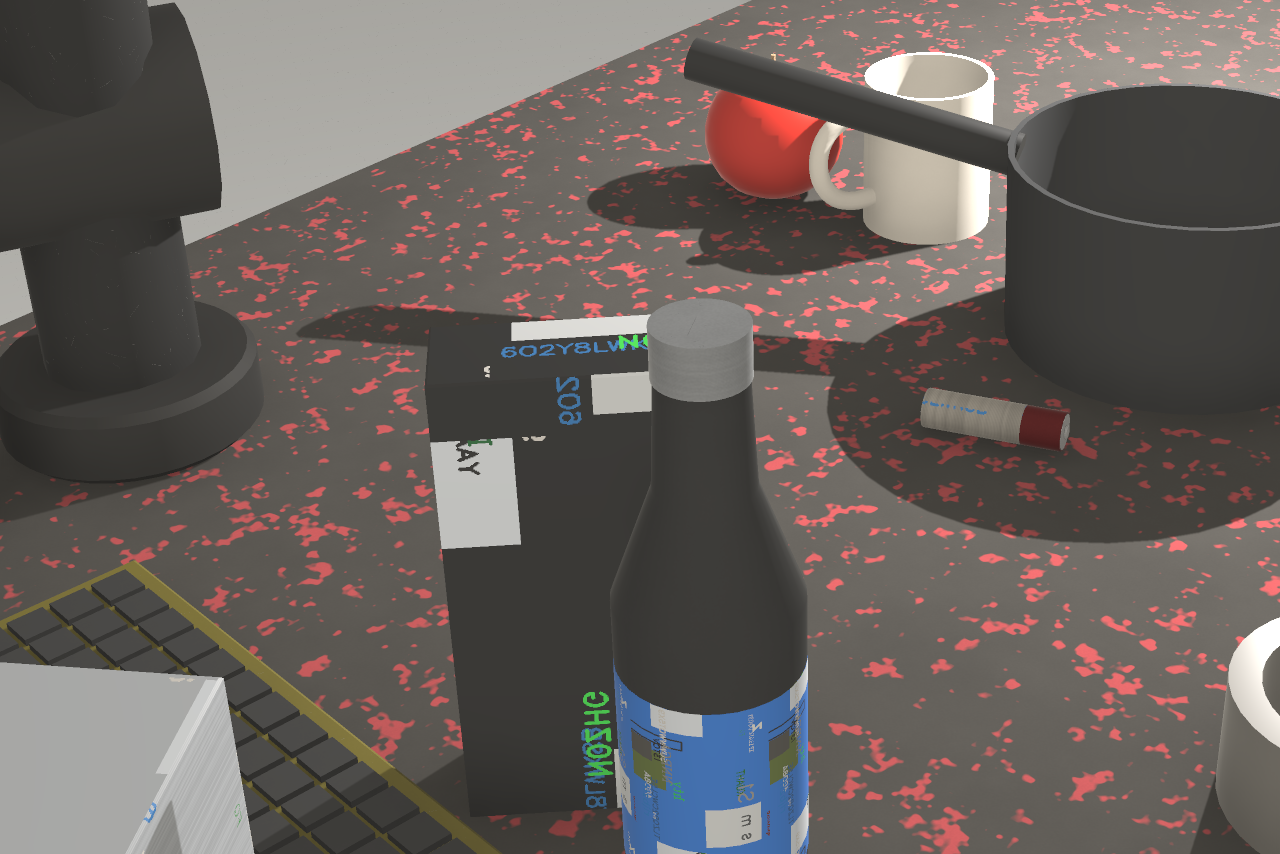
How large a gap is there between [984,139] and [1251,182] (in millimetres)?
153

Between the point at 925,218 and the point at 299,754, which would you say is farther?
the point at 925,218

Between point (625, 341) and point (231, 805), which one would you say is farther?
point (625, 341)

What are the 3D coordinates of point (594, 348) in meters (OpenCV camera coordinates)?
(-0.015, -0.026, 0.712)

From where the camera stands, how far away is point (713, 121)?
1201mm

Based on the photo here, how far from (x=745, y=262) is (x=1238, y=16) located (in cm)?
47.4

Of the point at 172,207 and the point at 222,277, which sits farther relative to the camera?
the point at 222,277

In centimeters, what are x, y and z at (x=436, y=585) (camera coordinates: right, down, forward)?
(-8.5, 6.6, 91.5)

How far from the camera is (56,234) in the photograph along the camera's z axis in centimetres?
95.2

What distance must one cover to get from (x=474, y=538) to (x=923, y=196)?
0.501 m

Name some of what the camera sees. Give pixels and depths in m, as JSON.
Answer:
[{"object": "pot", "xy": [1090, 267], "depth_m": 0.990}, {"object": "battery", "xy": [995, 419], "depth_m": 0.984}]

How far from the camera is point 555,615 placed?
2.439 ft

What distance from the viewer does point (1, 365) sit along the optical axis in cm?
102.3

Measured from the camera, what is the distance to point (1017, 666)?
33.50 inches

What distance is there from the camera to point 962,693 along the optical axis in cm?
83.8

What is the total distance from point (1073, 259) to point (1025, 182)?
0.044 m

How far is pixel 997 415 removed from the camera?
0.984m

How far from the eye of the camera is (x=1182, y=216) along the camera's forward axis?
113.1 centimetres
